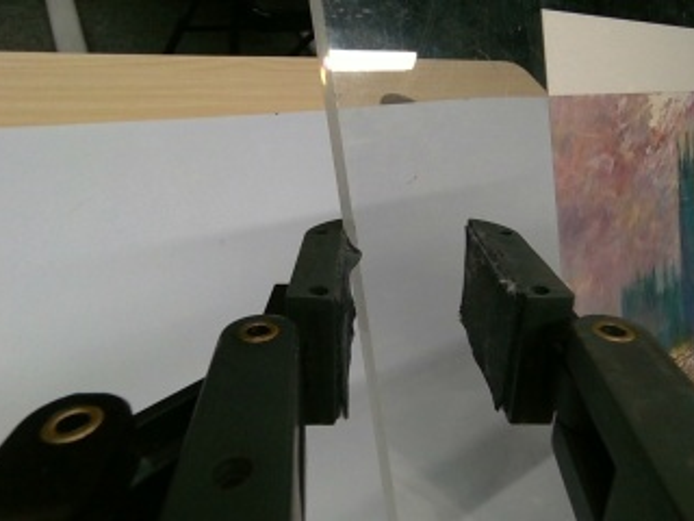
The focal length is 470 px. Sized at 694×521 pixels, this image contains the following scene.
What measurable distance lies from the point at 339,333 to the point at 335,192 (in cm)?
26.3

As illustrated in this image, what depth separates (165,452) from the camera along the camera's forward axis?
68mm

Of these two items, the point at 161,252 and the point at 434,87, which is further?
the point at 161,252

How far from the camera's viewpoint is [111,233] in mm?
270

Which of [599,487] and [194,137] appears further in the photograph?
[194,137]

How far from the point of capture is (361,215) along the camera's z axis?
0.359 feet

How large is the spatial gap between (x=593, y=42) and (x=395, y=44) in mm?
91

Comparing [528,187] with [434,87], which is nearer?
[434,87]

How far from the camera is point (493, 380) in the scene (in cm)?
9.2

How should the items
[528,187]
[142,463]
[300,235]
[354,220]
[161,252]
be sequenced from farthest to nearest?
[300,235]
[161,252]
[528,187]
[354,220]
[142,463]

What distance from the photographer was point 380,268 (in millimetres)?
113

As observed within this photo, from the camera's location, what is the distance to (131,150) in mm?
308

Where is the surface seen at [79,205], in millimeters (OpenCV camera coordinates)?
(-151, -31, 275)

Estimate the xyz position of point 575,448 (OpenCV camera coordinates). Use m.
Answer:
(0.036, 0.030, 0.072)

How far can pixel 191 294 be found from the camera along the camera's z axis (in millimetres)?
263

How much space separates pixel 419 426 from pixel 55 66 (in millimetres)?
372

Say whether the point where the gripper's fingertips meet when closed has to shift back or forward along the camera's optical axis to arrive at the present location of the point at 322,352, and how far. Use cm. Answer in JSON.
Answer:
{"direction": "back", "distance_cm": 2.6}

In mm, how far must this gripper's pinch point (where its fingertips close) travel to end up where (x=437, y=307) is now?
18

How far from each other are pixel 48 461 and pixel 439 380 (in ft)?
0.297

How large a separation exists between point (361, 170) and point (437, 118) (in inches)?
1.12

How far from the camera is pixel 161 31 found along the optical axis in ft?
4.485

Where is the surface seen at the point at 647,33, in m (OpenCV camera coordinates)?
(0.114, -0.086, 0.170)

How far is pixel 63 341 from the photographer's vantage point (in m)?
0.230

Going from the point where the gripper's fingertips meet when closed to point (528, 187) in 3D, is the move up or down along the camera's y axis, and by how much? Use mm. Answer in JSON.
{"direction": "up", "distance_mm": 25}

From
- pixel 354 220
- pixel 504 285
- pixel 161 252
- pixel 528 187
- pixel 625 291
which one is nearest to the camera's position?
pixel 504 285

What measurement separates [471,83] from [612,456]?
10.1 cm

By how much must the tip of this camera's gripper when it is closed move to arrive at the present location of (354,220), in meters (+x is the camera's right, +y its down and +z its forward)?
(-0.015, -0.011, -0.002)
